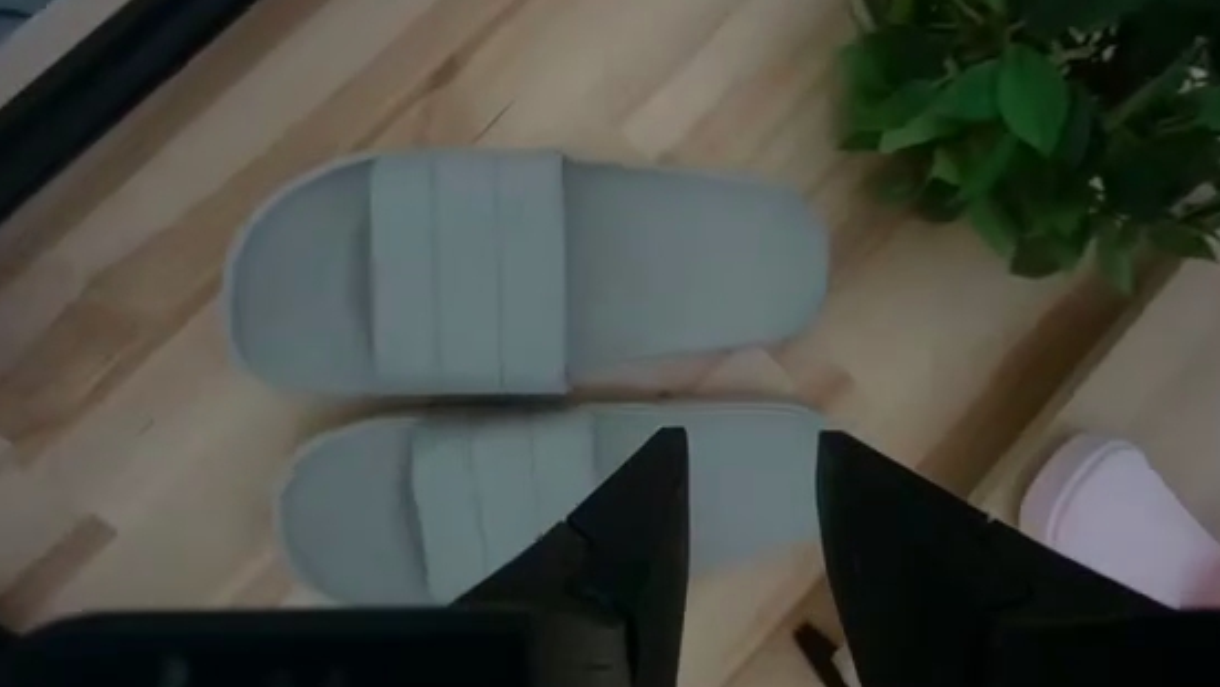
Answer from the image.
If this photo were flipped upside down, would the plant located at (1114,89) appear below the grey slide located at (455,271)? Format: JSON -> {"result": "yes"}
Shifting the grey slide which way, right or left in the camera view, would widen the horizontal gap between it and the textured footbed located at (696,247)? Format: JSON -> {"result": "left"}
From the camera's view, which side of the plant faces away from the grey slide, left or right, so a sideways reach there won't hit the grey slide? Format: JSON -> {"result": "right"}
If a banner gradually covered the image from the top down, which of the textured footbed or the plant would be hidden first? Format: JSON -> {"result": "the plant"}
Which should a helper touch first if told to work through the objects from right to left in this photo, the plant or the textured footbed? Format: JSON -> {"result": "the plant"}
